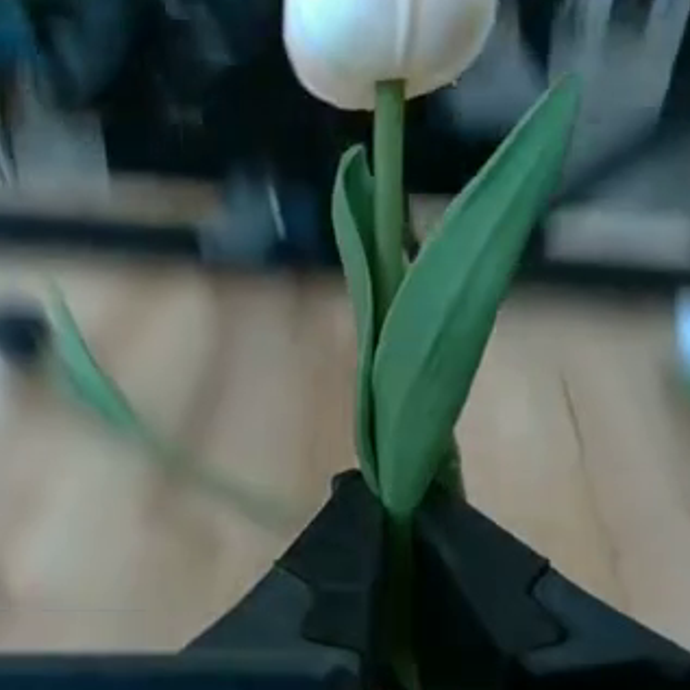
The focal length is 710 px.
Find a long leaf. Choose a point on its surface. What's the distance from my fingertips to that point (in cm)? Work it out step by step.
Where the fingertips would meet: pixel (393, 506), depth ≈ 11.0 cm
Long leaf: pixel (440, 321), depth ≈ 9.2 cm
Forward = object depth − fingertip depth = 9.2 − 11.0 = -1.8 cm
Right of the fingertips ≈ 0.4 cm
Down from the fingertips ≈ -2.7 cm
Straight-line distance = √(forward² + right² + down²) = √((-1.8)² + 0.4² + (-2.7)²) = 3.3 cm
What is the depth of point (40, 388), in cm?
40.9
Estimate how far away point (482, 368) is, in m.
0.46
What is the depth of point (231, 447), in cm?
37.2
